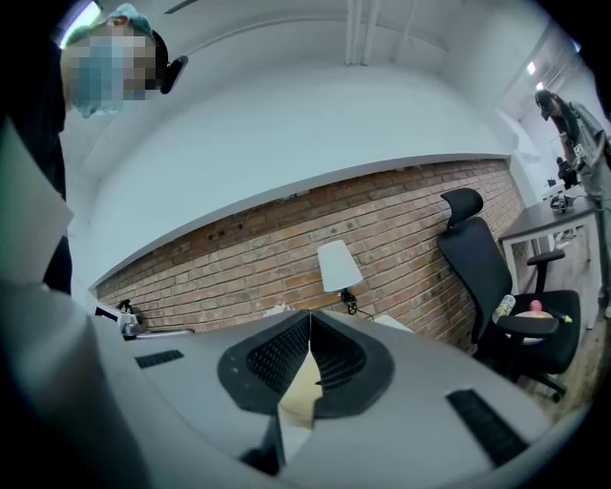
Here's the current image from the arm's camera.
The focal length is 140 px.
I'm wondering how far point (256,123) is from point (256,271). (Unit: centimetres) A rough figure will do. 85
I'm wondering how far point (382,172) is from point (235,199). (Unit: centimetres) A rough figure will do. 82
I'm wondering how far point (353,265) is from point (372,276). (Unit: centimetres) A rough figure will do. 20
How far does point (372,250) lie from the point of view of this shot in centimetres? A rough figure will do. 67
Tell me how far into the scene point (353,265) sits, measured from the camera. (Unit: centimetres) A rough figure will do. 53
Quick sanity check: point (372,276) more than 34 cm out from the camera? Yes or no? Yes
